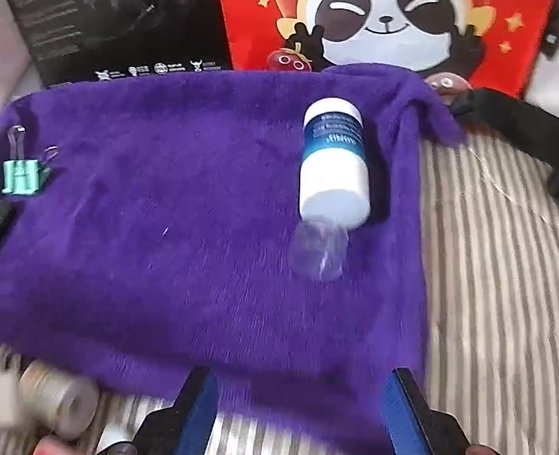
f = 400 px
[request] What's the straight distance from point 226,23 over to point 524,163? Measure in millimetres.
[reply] I get 237 mm.
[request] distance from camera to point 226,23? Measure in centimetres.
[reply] 26.9 cm or so.
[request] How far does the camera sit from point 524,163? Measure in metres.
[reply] About 0.243 m.
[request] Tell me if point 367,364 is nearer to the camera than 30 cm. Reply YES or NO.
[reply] YES
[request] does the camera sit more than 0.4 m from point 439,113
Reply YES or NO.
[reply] NO
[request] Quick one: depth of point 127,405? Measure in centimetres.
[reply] That's 17.0 cm.
